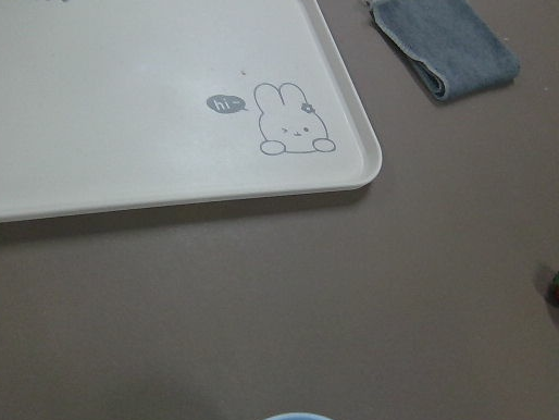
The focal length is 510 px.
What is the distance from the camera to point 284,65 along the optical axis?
392mm

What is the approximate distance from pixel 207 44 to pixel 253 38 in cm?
4.1

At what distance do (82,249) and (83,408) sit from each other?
8.1 cm

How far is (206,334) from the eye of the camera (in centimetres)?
27.0

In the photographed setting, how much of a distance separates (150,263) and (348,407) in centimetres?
13.5

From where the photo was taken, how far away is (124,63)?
340 millimetres

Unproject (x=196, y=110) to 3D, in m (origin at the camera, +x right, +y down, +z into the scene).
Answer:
(-0.056, -0.067, 0.342)

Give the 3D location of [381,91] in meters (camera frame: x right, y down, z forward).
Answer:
(0.084, -0.098, 0.421)

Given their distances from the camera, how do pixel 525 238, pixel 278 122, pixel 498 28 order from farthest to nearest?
pixel 498 28, pixel 525 238, pixel 278 122

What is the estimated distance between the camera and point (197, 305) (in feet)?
0.91

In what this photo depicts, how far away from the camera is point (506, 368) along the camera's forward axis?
12.89 inches

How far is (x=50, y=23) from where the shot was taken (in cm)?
33.4

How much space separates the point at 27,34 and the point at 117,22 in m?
0.06

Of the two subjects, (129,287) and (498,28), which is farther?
(498,28)

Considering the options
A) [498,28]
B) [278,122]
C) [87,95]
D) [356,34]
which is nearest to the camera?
[87,95]

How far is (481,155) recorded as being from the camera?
426 millimetres

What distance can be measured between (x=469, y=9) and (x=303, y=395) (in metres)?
0.43

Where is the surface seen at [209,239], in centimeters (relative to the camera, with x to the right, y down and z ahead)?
(-4.1, 1.8, 29.9)

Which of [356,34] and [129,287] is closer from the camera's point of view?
[129,287]

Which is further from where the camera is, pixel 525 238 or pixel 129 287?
pixel 525 238

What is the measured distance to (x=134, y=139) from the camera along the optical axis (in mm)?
313

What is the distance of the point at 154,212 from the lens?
0.29 meters

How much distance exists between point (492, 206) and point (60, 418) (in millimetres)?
332
